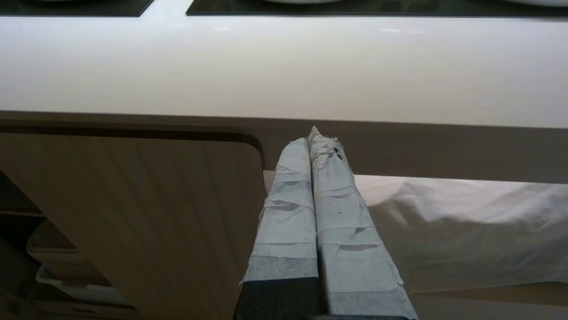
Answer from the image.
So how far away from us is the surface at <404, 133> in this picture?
369 mm.
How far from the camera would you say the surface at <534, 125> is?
350 mm.
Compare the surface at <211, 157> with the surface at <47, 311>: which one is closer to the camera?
The surface at <211, 157>.
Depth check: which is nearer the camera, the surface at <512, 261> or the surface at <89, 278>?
The surface at <512, 261>.
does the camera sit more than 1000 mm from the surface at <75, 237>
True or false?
False.
